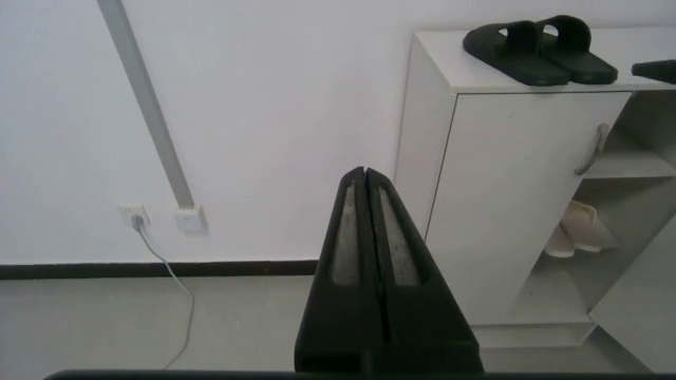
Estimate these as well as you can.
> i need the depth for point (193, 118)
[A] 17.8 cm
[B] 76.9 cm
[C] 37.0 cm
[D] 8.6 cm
B
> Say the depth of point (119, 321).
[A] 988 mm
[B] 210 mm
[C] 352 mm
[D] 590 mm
A
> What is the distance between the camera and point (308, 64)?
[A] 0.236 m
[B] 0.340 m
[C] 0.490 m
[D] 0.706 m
D
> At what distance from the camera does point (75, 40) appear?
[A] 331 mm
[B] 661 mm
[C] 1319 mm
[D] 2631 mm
B
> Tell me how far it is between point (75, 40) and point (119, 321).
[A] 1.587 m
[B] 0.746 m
B
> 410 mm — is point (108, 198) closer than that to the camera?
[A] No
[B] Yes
A
